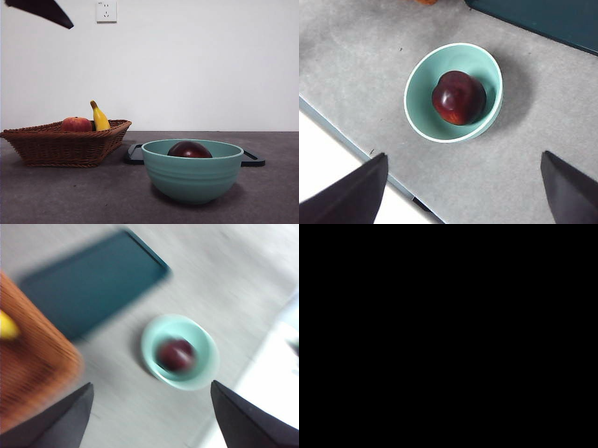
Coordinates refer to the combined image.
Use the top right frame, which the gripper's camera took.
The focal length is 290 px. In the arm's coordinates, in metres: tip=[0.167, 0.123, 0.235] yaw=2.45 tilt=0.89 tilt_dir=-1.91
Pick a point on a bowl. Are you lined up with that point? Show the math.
Bowl: pixel (422, 83)
Going straight down, the gripper lands at: (544, 203)
Gap right in the picture ≈ -0.131 m
Gap up in the picture ≈ 0.144 m
Picture right, in the arm's axes = (cos(yaw), sin(yaw)) = (cos(2.45), sin(2.45)) = (-0.770, 0.638)
Picture up, in the arm's axes = (-sin(yaw), cos(yaw)) = (-0.638, -0.770)
Move = gap right × picture right + gap up × picture up = -0.131 × (-0.770, 0.638) + 0.144 × (-0.638, -0.770) = (0.009, -0.194) m
New position = tip + move = (0.167, 0.123) + (0.009, -0.194) = (0.176, -0.071) m
Length of the move = √(0.009² + (-0.194)²) = 0.194 m
Lined up (within 0.02 m)? 0.194 ≥ 0.02, so no
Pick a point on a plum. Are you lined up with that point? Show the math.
Plum: pixel (458, 97)
Going straight down, the gripper lands at: (544, 203)
Gap right in the picture ≈ -0.071 m
Gap up in the picture ≈ 0.106 m
Picture right, in the arm's axes = (cos(yaw), sin(yaw)) = (cos(2.45), sin(2.45)) = (-0.770, 0.638)
Picture up, in the arm's axes = (-sin(yaw), cos(yaw)) = (-0.638, -0.770)
Move = gap right × picture right + gap up × picture up = -0.071 × (-0.770, 0.638) + 0.106 × (-0.638, -0.770) = (-0.013, -0.127) m
New position = tip + move = (0.167, 0.123) + (-0.013, -0.127) = (0.154, -0.004) m
Length of the move = √((-0.013)² + (-0.127)²) = 0.128 m
Lined up (within 0.02 m)? 0.128 ≥ 0.02, so no
